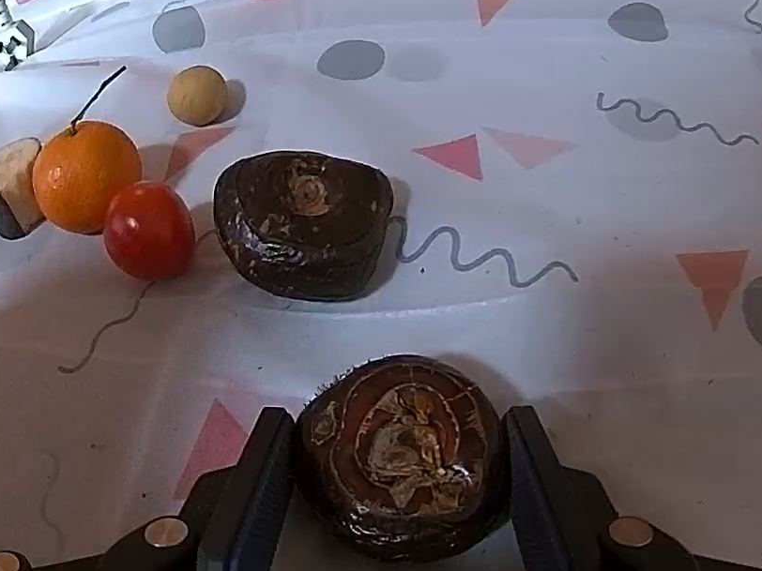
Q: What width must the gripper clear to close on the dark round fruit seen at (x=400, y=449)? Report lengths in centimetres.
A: 3.9 centimetres
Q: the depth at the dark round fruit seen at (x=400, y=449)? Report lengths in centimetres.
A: 10.3 centimetres
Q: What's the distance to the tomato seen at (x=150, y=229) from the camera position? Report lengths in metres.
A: 0.153 metres
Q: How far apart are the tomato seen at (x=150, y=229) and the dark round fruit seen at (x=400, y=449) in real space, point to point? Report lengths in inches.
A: 3.8 inches
